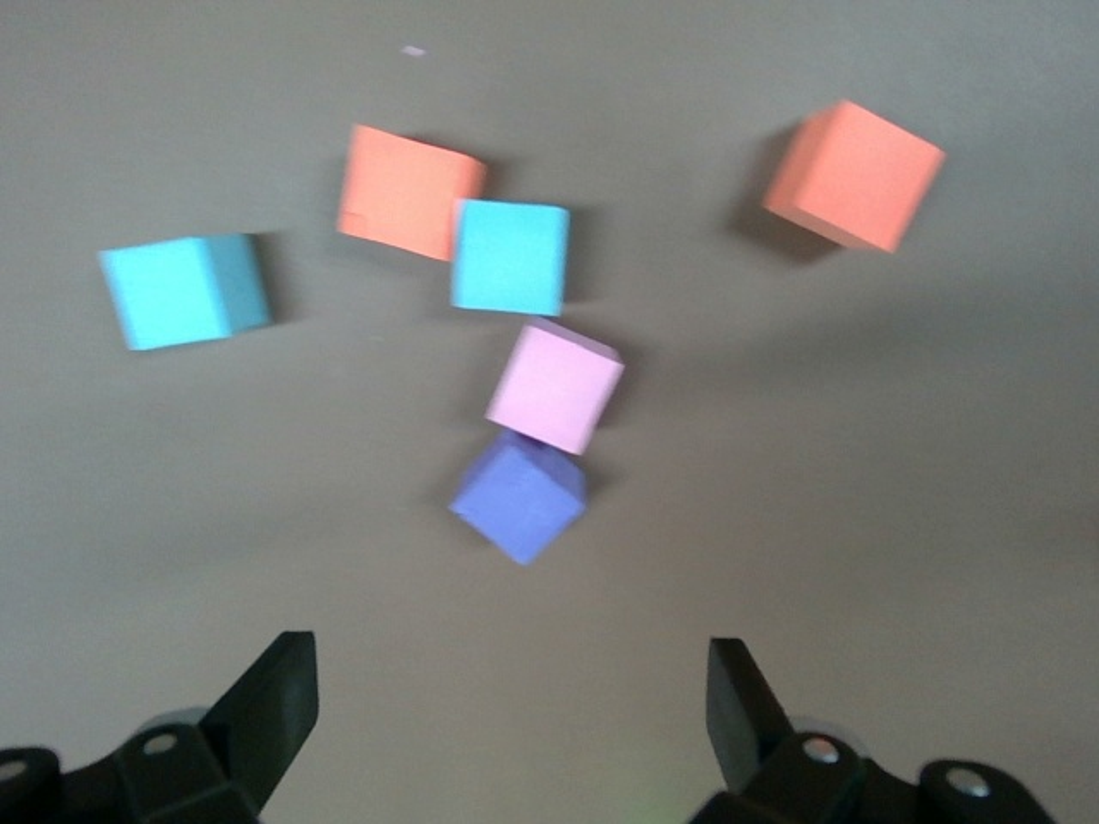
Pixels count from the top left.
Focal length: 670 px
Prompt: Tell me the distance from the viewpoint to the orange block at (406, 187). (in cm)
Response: Somewhere near 37.4 cm.

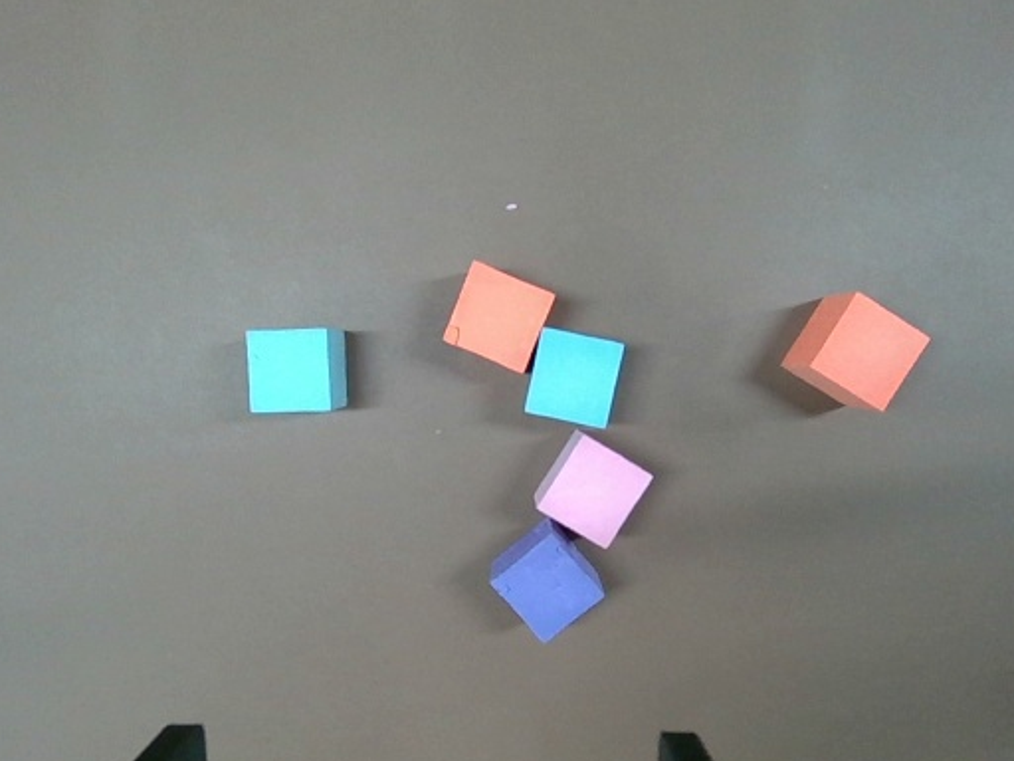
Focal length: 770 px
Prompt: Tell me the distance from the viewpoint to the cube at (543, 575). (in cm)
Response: Somewhere near 56.7 cm.

